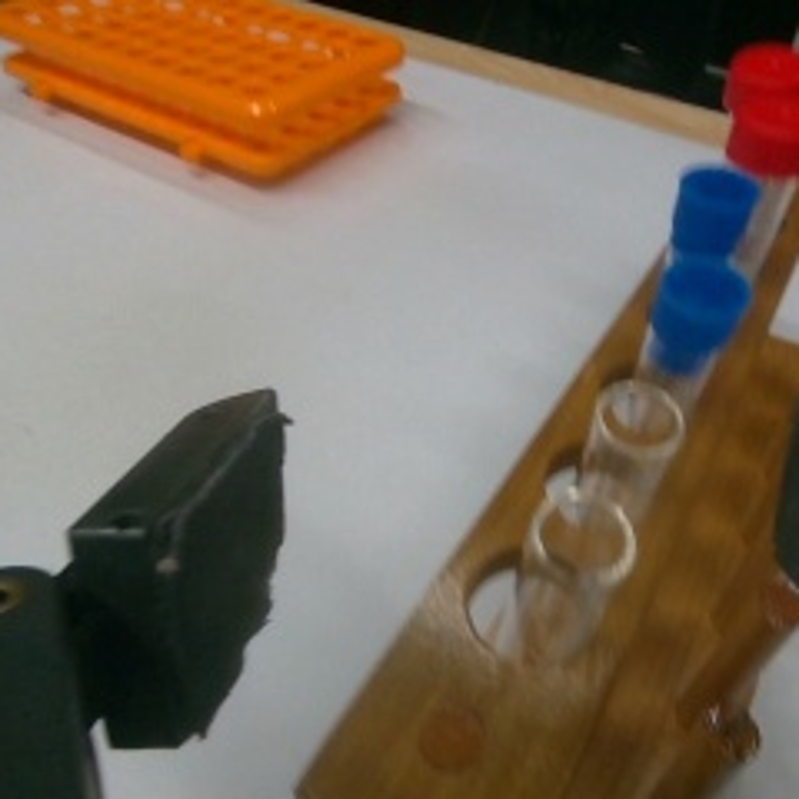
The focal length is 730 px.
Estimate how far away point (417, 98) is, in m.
0.476
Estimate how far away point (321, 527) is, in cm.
23.6
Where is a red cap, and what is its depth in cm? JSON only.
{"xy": [780, 134], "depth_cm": 15.7}
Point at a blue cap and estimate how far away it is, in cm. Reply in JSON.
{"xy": [717, 198], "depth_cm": 15.3}
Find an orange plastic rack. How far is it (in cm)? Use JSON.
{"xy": [244, 78], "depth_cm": 37.6}
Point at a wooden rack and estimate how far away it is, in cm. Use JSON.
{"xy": [407, 757], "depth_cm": 10.8}
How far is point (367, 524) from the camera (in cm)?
23.8
